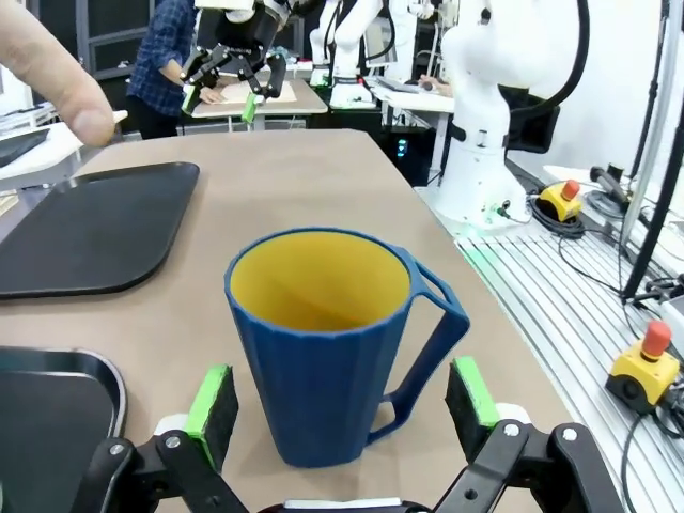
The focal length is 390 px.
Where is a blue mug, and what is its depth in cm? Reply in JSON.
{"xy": [322, 298], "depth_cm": 20.4}
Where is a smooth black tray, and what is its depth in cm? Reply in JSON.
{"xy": [98, 235], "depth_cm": 40.3}
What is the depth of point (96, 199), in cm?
49.2
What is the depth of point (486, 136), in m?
0.666
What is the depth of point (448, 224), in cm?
74.5
